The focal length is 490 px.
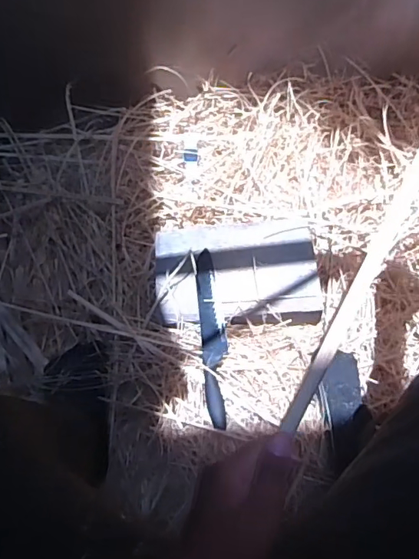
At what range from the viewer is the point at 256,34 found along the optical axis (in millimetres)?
994

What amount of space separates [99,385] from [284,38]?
2.499 ft

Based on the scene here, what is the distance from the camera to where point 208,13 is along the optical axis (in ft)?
3.124

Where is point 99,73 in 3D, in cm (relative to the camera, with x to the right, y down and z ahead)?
(-23.2, -43.4, 105.8)

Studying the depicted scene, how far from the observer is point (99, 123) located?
3.439 feet

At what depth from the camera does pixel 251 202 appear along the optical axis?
98.0 centimetres

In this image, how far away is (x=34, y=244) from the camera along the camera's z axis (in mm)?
978

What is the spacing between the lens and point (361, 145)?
0.995 m

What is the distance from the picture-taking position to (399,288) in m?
0.925

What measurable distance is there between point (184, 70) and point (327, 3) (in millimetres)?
305

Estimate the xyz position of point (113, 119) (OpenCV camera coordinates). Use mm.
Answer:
(-205, -340, 1065)

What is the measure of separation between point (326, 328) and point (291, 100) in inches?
19.09

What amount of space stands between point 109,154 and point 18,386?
0.485 meters

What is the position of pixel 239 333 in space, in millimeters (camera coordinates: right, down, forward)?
(52, 94, 858)

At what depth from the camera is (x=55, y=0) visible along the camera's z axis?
968 mm

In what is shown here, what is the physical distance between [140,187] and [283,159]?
29.9cm

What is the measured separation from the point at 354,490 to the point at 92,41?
0.963 m

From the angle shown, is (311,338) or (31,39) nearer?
(311,338)

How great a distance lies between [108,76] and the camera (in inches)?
41.73

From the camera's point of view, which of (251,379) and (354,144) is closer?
(251,379)

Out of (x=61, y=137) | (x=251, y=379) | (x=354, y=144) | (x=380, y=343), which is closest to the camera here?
(x=251, y=379)

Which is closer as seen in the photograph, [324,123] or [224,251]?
[224,251]

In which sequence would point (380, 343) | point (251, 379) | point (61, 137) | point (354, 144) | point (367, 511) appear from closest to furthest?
point (367, 511)
point (251, 379)
point (380, 343)
point (354, 144)
point (61, 137)
